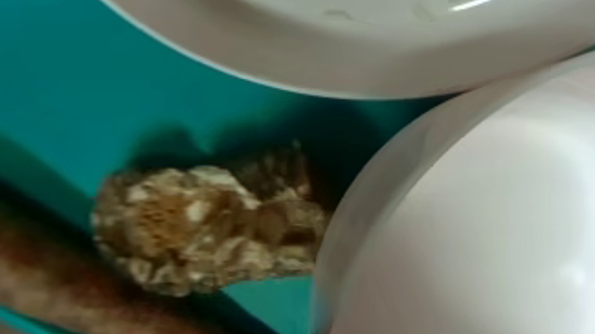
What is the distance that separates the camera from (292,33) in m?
0.148

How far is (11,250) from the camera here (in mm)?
158

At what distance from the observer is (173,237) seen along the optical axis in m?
0.156

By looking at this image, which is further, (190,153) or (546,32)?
(190,153)

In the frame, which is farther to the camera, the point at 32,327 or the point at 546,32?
the point at 32,327

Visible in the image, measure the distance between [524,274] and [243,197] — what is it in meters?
0.077

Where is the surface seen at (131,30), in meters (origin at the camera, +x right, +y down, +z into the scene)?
(-0.044, -0.036, 0.159)

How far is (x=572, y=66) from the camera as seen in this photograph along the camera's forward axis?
0.123m

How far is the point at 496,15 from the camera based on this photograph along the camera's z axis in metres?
0.139

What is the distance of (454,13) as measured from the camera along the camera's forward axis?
0.141 m

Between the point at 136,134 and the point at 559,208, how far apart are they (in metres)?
0.114

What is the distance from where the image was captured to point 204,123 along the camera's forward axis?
0.163 metres

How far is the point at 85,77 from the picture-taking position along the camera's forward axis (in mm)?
164

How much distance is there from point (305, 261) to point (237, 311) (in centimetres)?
4.1

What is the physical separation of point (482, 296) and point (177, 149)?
0.091 meters

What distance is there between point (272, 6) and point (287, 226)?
0.178ft

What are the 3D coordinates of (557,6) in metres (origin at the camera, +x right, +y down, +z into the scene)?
(0.059, -0.037, 0.135)

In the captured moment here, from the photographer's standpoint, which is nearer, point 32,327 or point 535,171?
point 535,171

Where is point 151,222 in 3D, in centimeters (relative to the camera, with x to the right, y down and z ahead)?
(-3.8, 1.5, 15.7)

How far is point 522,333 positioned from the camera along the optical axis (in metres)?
0.157
